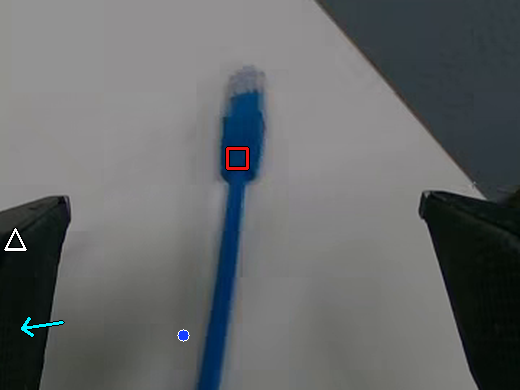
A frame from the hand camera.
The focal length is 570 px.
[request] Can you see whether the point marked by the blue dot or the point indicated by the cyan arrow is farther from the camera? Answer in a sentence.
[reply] In terms of distance to the camera, between the point marked by the blue dot and the point indicated by the cyan arrow the larger belongs to the point marked by the blue dot.
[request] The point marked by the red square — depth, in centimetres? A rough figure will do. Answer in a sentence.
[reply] The image puts the point marked by the red square at a depth of 16 centimeters.
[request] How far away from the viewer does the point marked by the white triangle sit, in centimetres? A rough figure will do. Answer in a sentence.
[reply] Looking through the camera, the point marked by the white triangle is about 7 centimeters away.
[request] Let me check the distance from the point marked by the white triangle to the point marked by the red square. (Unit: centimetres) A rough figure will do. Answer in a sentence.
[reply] A straight line from the point marked by the white triangle to the point marked by the red square would be 9 centimeters long.
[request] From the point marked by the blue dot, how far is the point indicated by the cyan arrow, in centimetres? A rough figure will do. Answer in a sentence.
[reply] Between the point marked by the blue dot and the point indicated by the cyan arrow, the distance is 6 centimeters.
